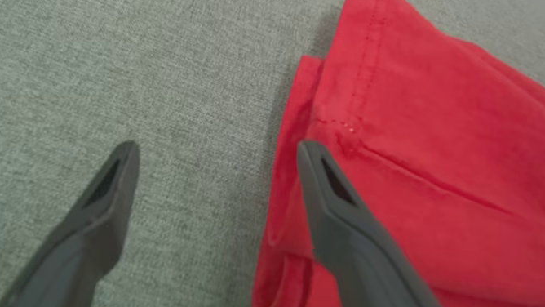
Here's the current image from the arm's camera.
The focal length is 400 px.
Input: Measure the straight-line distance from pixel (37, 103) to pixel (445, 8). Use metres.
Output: 0.218 m.
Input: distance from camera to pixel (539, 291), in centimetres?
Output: 13.9 cm.
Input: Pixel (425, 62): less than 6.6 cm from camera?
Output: No.
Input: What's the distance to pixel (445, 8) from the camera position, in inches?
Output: 9.1 in.
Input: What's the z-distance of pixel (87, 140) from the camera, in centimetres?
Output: 11.3 cm.
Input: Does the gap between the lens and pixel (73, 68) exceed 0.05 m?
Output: Yes.
